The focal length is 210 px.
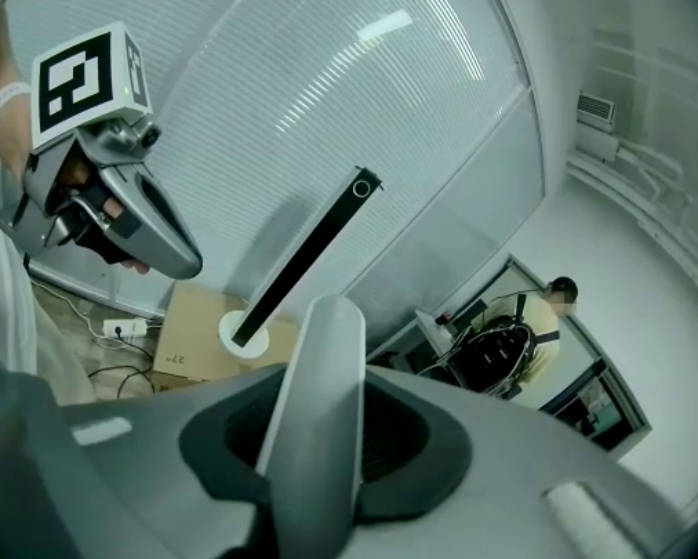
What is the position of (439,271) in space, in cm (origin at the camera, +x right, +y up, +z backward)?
(71.4, 5.9, -160.8)

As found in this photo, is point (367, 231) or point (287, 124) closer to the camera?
point (287, 124)

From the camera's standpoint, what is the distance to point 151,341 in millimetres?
827

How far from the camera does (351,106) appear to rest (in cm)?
63.9

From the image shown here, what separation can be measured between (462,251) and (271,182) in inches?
57.66

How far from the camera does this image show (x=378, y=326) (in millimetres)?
1857

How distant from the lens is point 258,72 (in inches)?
17.80

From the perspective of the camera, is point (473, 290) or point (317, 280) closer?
point (317, 280)

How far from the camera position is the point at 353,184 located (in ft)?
1.868

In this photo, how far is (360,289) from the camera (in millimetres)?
1379

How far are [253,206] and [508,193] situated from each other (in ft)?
5.559

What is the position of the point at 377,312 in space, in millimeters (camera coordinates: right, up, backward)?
(226, -265, -1670)

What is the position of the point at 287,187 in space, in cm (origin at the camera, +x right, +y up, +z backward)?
(-24.3, 37.0, -76.7)

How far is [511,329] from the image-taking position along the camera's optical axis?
969mm

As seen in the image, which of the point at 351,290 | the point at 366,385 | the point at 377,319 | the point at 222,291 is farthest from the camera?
the point at 377,319

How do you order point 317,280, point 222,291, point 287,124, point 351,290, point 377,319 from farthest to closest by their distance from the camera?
point 377,319 → point 351,290 → point 317,280 → point 222,291 → point 287,124

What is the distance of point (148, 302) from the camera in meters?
0.847

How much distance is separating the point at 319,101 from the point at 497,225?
1.611m

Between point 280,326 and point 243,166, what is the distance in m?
0.833

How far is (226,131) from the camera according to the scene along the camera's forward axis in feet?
1.780

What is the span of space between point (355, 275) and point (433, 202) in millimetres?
614

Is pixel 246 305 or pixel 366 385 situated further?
pixel 246 305

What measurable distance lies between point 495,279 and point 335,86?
240.5 cm
